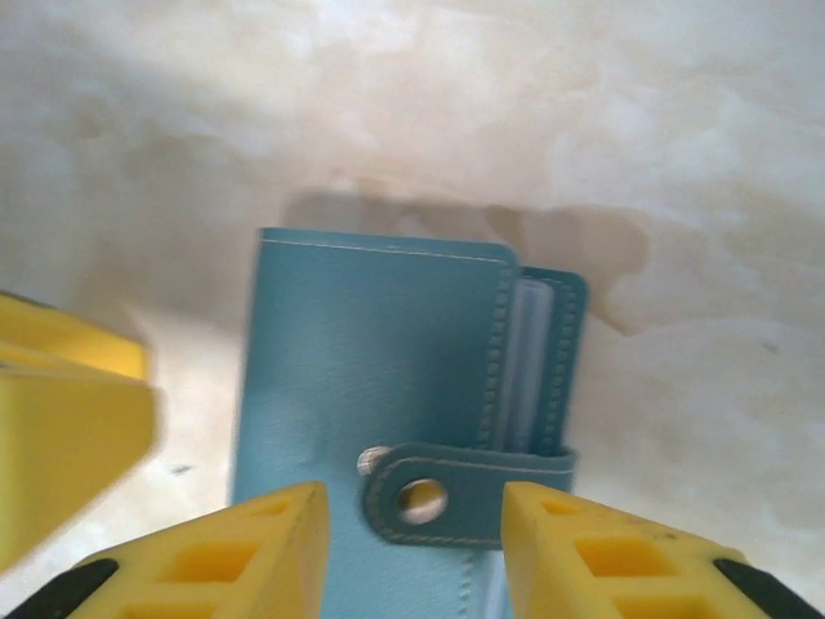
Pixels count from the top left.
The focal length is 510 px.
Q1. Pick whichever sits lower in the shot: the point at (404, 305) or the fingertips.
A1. The fingertips

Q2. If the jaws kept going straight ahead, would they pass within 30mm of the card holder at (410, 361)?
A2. Yes

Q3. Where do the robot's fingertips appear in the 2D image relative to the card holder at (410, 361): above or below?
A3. Below

